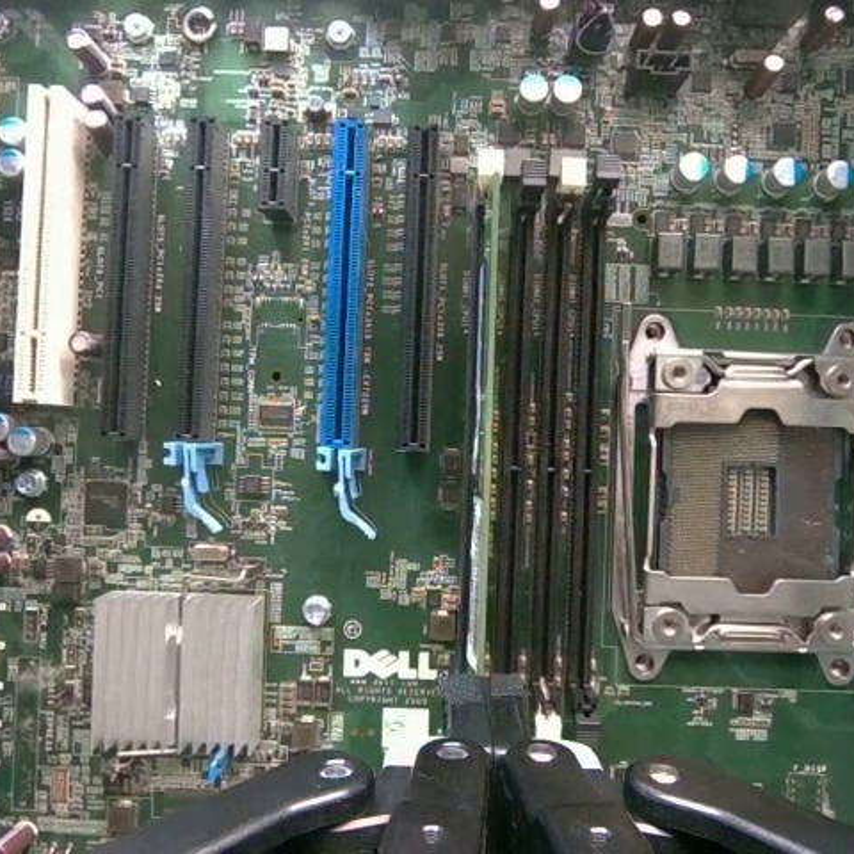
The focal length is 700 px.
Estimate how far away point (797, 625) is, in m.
0.197
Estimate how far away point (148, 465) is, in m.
0.202
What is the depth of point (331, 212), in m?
0.196
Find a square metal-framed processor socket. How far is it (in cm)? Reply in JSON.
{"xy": [751, 472], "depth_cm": 20.0}
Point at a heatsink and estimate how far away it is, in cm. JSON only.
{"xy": [177, 659], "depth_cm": 19.4}
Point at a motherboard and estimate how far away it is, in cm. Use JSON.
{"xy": [418, 347], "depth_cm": 19.9}
